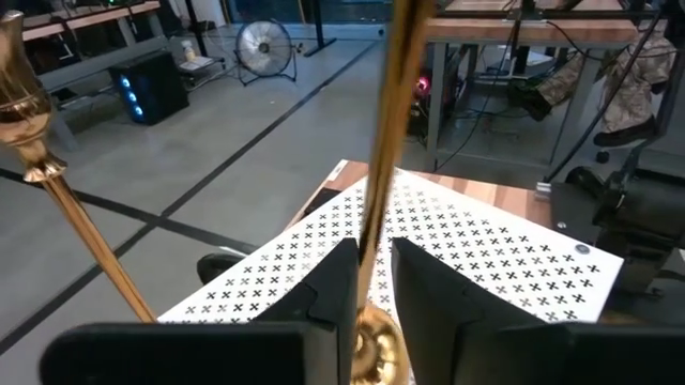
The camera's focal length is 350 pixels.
From where the fingers are now, what move reaches the tall brass candle stick holder at [25, 97]? Give all three directions. (Unit: centimetres) No need to be exact. Answer in a sentence. Go 10 cm left, 5 cm up and 1 cm forward.
